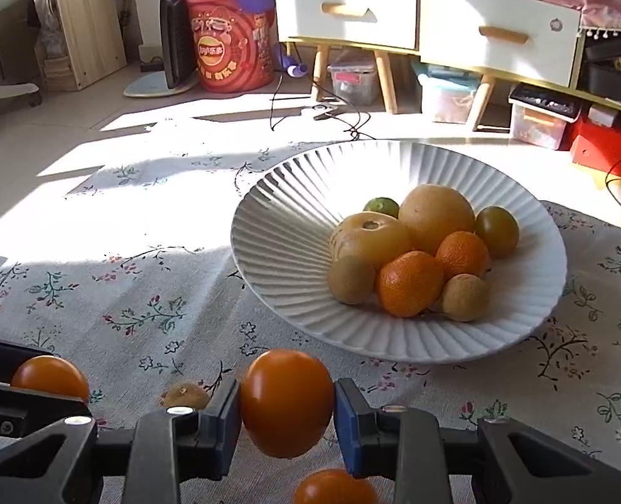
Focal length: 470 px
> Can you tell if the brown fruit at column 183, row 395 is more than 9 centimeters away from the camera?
Yes.
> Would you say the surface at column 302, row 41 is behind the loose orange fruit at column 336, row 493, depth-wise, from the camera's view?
Yes.
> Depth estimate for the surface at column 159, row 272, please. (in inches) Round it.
I'd estimate 12 inches.
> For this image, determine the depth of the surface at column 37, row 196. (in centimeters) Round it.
The depth is 101 centimeters.
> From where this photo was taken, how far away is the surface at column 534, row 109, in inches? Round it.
Maybe 39 inches.
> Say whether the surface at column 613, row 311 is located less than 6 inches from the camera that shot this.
No.
